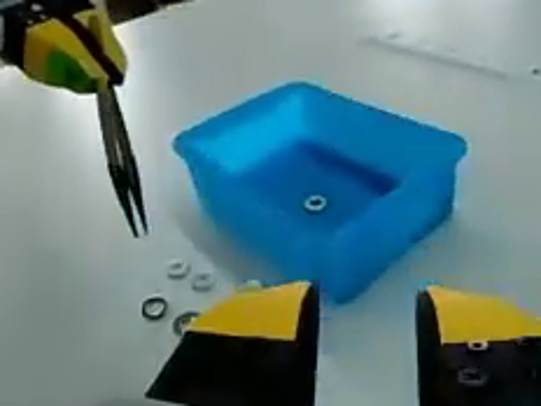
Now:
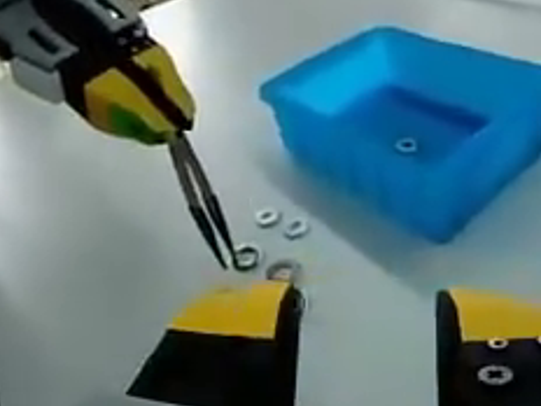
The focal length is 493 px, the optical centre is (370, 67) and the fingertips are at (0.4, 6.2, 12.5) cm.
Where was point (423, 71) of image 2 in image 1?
[337, 129]
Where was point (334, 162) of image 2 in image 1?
[243, 218]
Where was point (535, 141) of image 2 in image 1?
[441, 207]
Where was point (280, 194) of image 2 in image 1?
[191, 246]
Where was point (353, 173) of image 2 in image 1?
[260, 230]
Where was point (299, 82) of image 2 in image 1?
[215, 135]
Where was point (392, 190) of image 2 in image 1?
[298, 248]
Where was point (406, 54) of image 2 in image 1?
[322, 112]
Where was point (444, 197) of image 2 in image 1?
[348, 258]
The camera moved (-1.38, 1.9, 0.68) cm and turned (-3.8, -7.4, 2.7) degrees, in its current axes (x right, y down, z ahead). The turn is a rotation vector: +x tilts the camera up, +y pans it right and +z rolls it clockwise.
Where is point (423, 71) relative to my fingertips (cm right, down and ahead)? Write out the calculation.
In image 1: (337, 129)
Lens distortion: small
Without the rotation = (337, 129) rotated by (3.8, 7.4, -2.7) degrees = (403, 96)
Disparity in y = 96 - 71 = 25 px
Pixels from centre = 96 - 67 = 29 px
Depth = (focal length × move down - pixels from centre × move ahead) / disparity = (493 × 1.9 - 29 × 0.68) / 25 = (936.7 - 19.72) / 25 = 916.98 / 25 = 36.7 cm
Right of the camera = (x - centre x) × depth / focal length = (423 - 370) × 36.7 / 493 = 3.9 cm
Down from the camera = (y - centre y) × depth / focal length = (71 - 67) × 36.7 / 493 = 0.3 cm
From the fingertips = (right, down, depth) - fingertips = (3.9, 0.3, 36.7) - (0.4, 6.2, 12.5) = (3.5, -5.9, 24.2) cm
Between the fingers? no
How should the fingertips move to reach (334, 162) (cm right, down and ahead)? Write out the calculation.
In image 1: (243, 218)
Lens distortion: too large to triangulate
Depth by eye ≈ 29.7 cm
Right of the camera = (x - centre x) × depth / focal length = (334 - 370) × 29.7 / 493 = -2.2 cm
Down from the camera = (y - centre y) × depth / focal length = (162 - 67) × 29.7 / 493 = 5.7 cm
From the fingertips = (right, down, depth) - fingertips = (-2.2, 5.7, 29.7) - (0.4, 6.2, 12.5) = (-2.6, -0.5, 17.2) cm
Between the fingers? no
